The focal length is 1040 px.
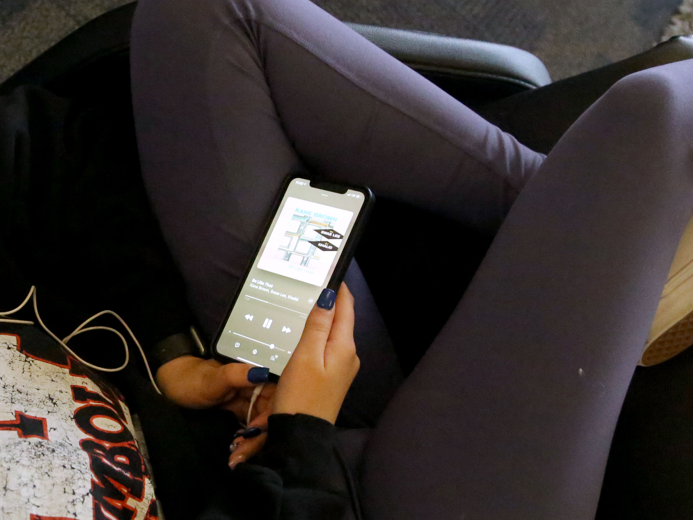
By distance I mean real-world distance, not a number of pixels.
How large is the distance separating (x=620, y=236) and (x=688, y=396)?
0.18 m

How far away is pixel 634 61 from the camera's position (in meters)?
1.20

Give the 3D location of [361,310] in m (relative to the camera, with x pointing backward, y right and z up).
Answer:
(-1.10, 0.01, -0.05)

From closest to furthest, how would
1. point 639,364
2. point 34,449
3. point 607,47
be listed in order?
point 34,449
point 639,364
point 607,47

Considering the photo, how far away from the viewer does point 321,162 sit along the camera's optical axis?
3.64ft

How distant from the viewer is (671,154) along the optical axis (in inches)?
37.9

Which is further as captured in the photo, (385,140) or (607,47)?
(607,47)

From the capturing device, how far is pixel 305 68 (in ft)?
3.48

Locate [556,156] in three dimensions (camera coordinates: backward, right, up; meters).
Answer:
(-1.01, 0.19, 0.10)

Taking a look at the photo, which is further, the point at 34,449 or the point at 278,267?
the point at 278,267

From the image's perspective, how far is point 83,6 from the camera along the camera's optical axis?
1.64m

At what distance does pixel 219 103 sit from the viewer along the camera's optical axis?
3.44ft

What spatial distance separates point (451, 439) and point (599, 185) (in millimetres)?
258

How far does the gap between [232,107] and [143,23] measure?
0.45ft

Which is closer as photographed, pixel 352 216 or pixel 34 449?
pixel 34 449

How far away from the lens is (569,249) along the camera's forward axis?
938 millimetres

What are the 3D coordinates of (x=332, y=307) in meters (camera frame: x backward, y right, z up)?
(-1.00, -0.01, -0.05)

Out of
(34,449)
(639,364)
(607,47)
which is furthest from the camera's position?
(607,47)

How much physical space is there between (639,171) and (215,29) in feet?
1.39

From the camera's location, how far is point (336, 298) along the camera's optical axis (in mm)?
1013

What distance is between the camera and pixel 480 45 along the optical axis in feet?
4.10

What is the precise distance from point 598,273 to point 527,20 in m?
1.06
